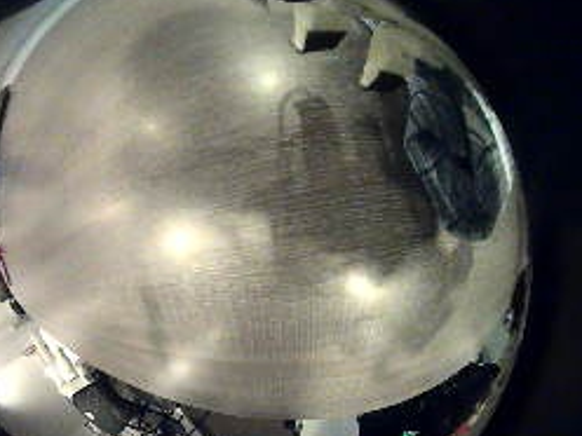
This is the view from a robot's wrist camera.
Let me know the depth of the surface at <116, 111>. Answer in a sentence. Measured from the camera, the surface at <116, 111> is 7.6 centimeters away.
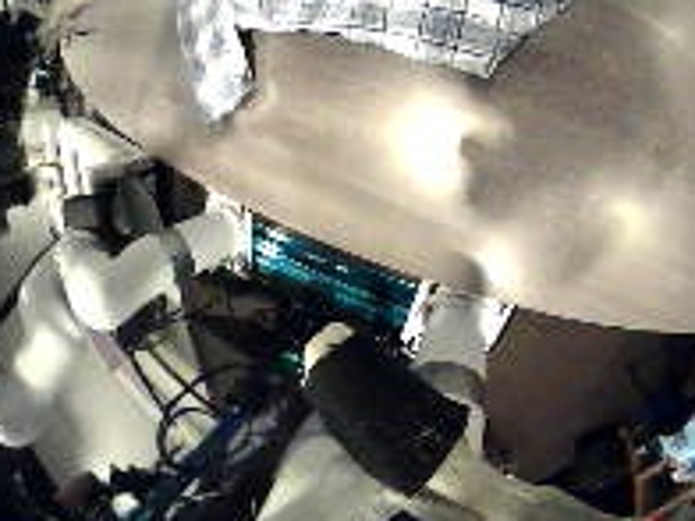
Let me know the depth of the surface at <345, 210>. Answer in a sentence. Measured from the camera, the surface at <345, 210> is 29.9 centimeters away.
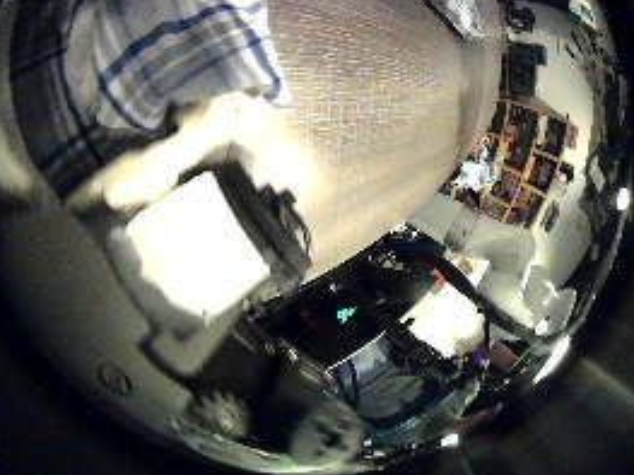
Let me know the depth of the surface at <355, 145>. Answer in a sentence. Measured from the camera, the surface at <355, 145> is 9.8 centimeters away.
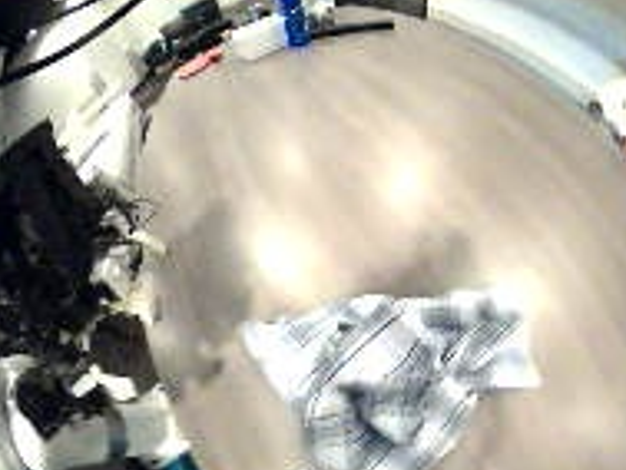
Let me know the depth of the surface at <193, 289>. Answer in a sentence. Measured from the camera, the surface at <193, 289> is 40.7 centimeters away.
